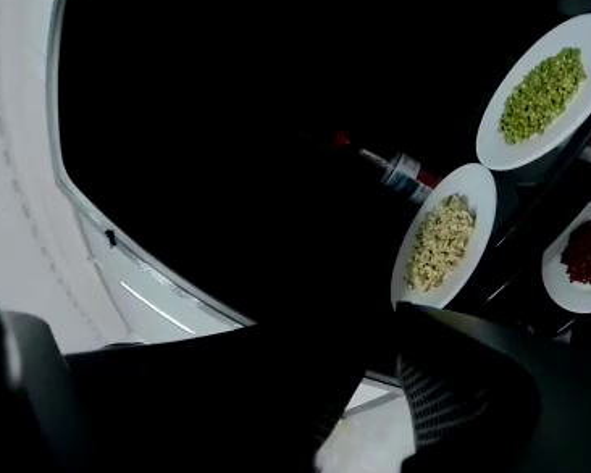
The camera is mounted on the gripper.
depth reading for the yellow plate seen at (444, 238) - 17.6 centimetres
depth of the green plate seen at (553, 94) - 8.5 centimetres
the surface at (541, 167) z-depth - 9.8 centimetres
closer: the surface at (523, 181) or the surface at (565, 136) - the surface at (565, 136)
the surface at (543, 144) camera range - 8.9 centimetres
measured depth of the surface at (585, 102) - 5.8 centimetres
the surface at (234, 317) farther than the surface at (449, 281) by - 4.0 centimetres
